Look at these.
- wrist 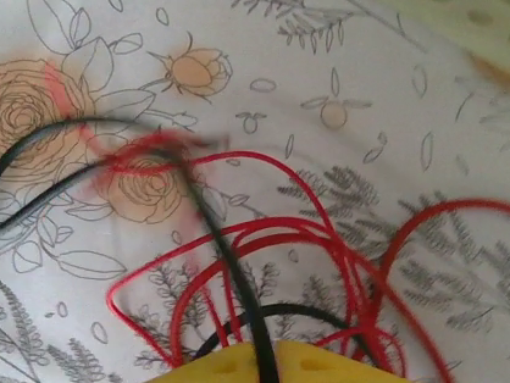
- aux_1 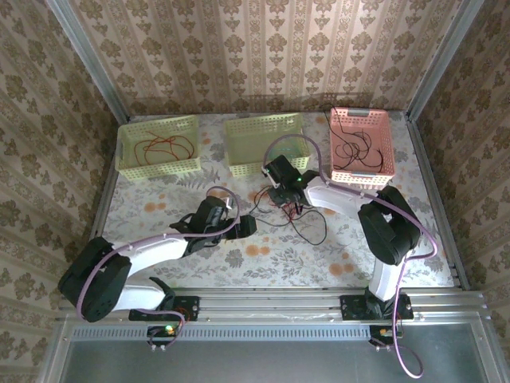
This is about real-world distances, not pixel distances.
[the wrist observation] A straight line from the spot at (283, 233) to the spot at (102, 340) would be 6.4 centimetres long.
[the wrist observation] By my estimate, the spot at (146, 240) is 14.9 centimetres from the camera.
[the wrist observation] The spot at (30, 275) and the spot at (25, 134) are 4.3 centimetres apart.
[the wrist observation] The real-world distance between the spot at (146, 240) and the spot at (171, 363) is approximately 3.8 centimetres.
